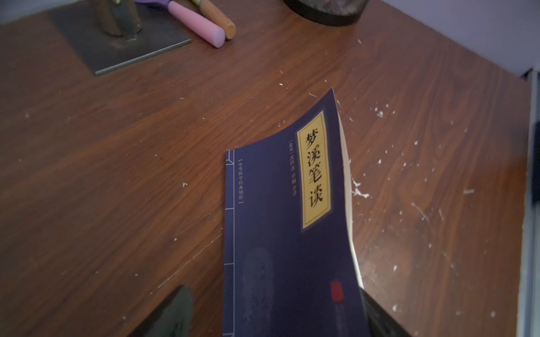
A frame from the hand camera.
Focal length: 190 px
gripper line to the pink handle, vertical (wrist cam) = 14.6 cm up.
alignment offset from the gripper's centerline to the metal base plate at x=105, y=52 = 22.2 cm left, 11.5 cm up.
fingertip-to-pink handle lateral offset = 9.5 cm left.
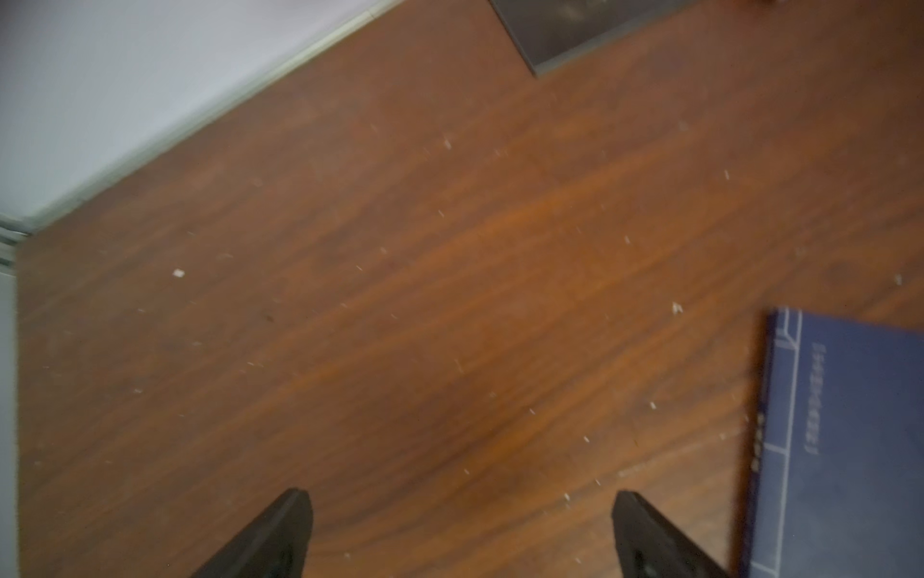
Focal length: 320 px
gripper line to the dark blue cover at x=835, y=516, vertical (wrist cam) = 5.8 cm down.
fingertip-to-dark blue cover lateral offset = 17.0 cm right.
